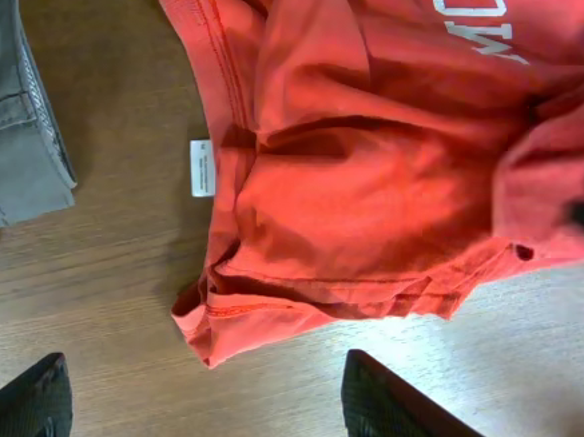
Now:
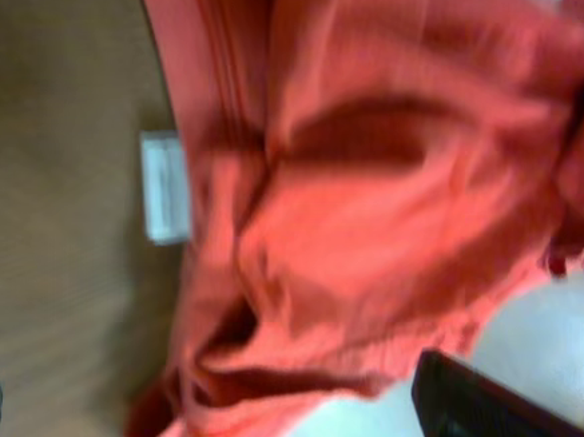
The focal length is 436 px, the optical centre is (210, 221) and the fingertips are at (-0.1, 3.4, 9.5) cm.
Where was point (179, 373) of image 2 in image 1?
[206, 277]
